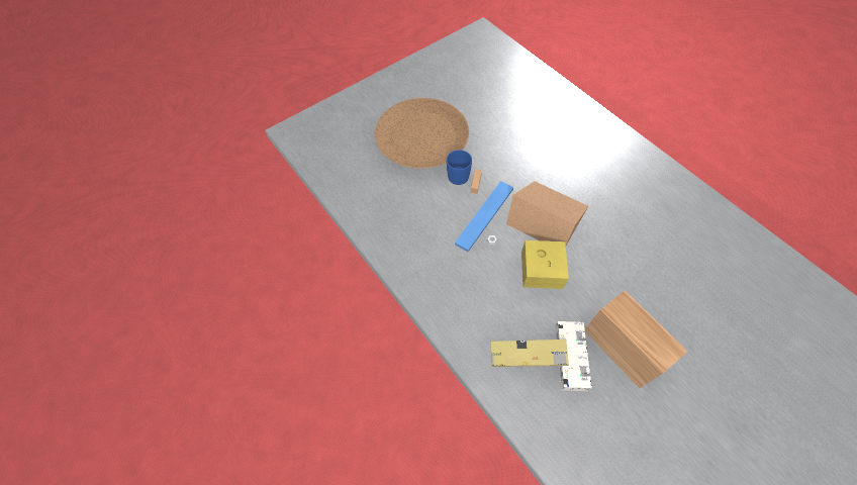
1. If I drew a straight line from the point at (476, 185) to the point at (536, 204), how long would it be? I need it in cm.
16.0cm
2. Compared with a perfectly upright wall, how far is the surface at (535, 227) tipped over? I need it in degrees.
0 deg
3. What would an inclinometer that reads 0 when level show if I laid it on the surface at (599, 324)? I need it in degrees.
90 deg
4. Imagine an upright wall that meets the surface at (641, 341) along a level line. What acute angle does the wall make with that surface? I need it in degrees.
89 deg
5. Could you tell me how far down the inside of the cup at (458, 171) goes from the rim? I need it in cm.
4.9cm
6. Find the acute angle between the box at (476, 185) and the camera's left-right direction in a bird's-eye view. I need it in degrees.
78 deg
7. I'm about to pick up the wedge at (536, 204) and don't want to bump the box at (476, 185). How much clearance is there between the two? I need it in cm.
8.6cm
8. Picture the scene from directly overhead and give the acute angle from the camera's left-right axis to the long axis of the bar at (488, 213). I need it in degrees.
56 deg
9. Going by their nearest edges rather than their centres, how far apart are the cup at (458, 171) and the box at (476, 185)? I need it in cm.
0.8cm
